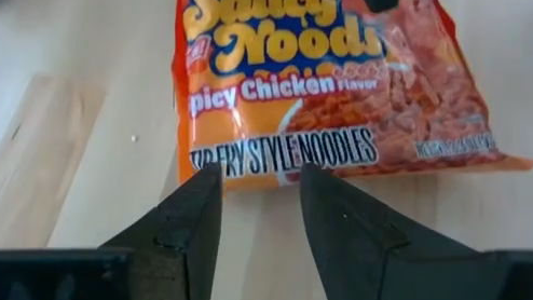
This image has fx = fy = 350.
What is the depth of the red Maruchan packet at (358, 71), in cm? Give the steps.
Actual span: about 12.6 cm
Edges: (175, 83), (465, 64)
Span in pixels = sqrt((465 - 175)^2 + (83 - 64)^2) = 291 px
Depth = focal length * actual span / span in pixels = 350 * 12.6 / 291 = 15.2 cm
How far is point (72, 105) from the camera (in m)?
0.18
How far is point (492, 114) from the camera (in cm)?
17.4
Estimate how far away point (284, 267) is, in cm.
15.3
